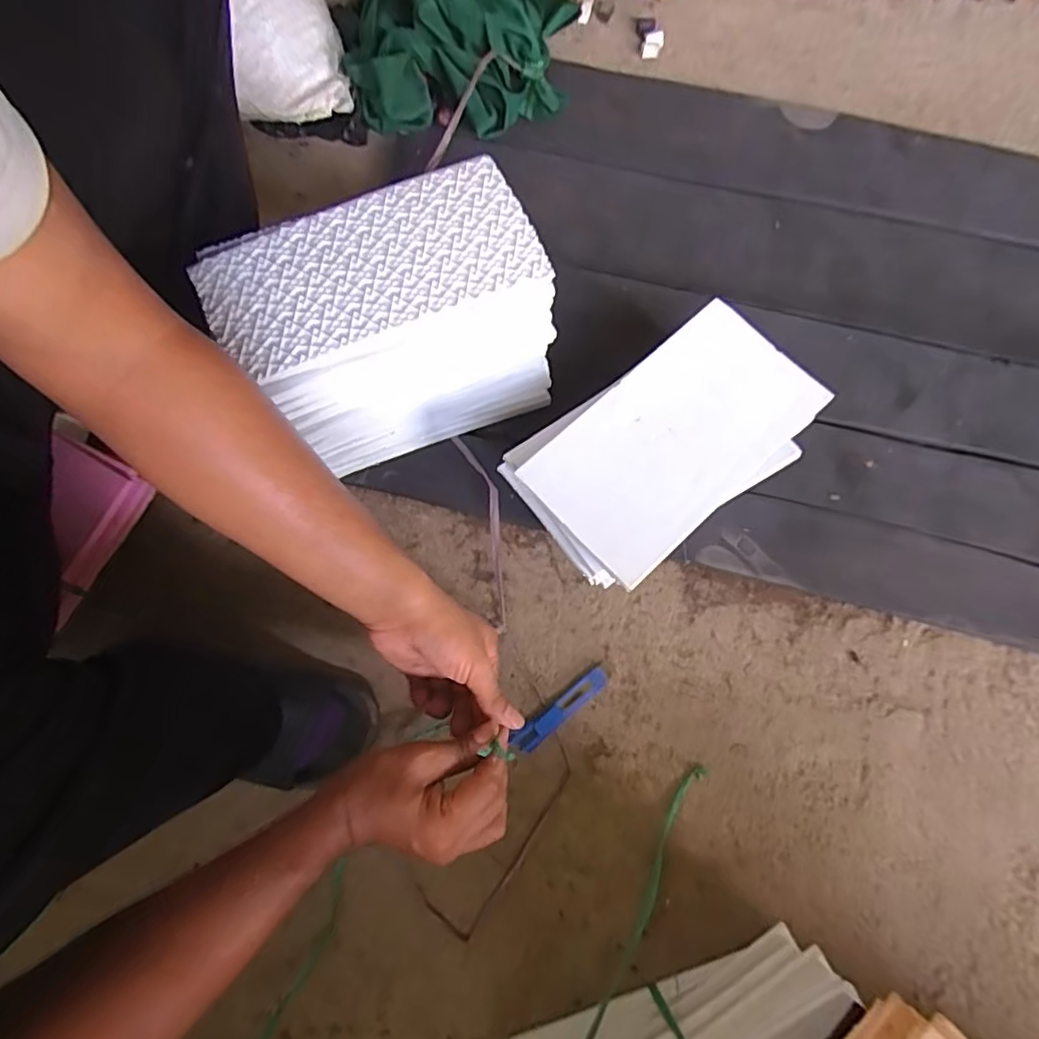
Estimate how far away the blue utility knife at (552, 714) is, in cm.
65.3
